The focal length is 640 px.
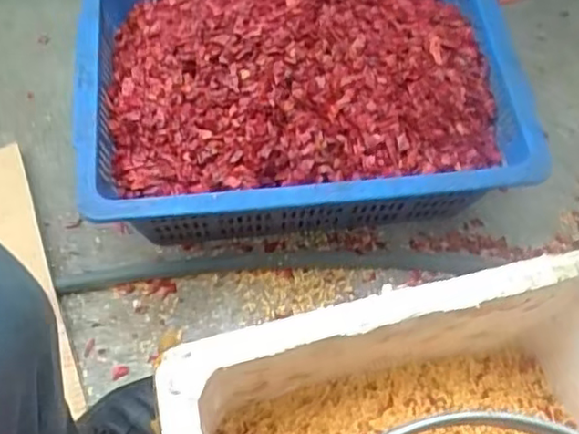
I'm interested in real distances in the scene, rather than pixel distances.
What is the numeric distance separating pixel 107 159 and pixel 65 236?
173 mm

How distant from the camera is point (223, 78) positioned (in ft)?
2.453

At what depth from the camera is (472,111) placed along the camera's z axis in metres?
0.792

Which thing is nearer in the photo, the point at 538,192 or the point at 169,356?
the point at 169,356

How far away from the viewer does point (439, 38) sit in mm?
798

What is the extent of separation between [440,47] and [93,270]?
1.757 feet

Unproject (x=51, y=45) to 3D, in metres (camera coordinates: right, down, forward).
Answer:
(-0.400, -0.289, 1.048)

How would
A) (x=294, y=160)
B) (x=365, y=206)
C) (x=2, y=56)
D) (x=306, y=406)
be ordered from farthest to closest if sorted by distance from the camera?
1. (x=2, y=56)
2. (x=365, y=206)
3. (x=294, y=160)
4. (x=306, y=406)

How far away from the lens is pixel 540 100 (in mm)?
968

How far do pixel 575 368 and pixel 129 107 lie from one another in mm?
597

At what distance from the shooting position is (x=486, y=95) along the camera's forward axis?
31.55 inches

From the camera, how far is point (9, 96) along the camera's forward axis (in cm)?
102.1

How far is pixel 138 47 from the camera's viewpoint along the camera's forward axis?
0.835 metres

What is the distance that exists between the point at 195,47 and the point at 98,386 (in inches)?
17.11

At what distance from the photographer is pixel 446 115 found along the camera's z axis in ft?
2.528

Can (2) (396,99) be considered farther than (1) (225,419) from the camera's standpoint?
Yes

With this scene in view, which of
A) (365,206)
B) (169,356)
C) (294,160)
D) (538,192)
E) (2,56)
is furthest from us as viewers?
(2,56)

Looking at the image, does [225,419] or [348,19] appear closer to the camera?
[225,419]

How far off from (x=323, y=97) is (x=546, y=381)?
1.369ft

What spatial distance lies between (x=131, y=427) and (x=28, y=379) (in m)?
0.410

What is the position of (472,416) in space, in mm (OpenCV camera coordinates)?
(130, 142, 461)

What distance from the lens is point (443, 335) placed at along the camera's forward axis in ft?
2.049

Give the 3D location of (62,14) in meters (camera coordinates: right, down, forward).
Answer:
(-0.385, -0.344, 1.055)
